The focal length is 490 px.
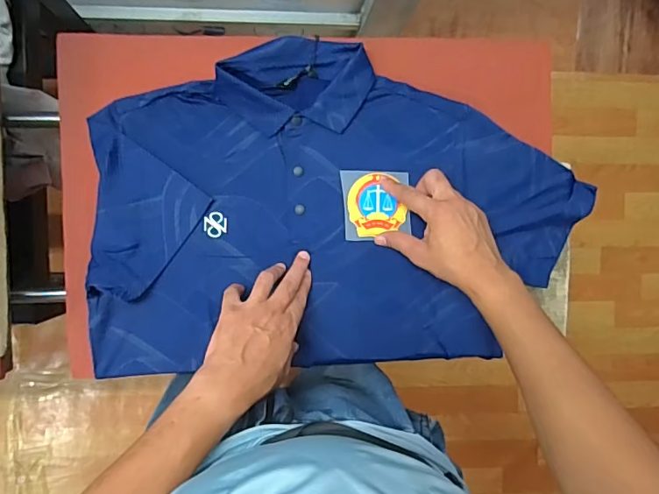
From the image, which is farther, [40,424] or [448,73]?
[40,424]

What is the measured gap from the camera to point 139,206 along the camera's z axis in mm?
577

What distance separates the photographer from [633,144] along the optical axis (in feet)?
4.832

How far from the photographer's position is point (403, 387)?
1443 mm

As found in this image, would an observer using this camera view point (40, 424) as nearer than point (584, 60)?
Yes

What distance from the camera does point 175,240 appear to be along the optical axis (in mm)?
586

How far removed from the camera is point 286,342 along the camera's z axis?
51.2 centimetres

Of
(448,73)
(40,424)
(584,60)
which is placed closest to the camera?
(448,73)

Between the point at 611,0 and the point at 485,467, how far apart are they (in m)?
1.445

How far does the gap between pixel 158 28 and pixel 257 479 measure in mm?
1242

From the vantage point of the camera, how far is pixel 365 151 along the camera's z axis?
60.0cm

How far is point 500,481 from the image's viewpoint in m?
1.419

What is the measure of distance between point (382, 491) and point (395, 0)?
100.9cm

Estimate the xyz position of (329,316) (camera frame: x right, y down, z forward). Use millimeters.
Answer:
(-1, 85, 597)

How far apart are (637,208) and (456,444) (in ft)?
2.960

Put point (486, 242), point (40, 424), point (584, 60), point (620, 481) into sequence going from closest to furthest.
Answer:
point (620, 481), point (486, 242), point (40, 424), point (584, 60)

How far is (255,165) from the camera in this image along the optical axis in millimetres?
592

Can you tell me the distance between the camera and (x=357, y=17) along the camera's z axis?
1205 mm

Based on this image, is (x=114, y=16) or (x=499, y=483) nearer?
(x=114, y=16)

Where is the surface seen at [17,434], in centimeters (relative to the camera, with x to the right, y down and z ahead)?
(-85.8, 51.4, 134.1)

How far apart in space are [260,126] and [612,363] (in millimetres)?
1419

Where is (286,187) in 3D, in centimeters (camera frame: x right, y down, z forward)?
(-5.3, -7.3, 59.6)

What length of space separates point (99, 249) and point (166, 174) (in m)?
0.115
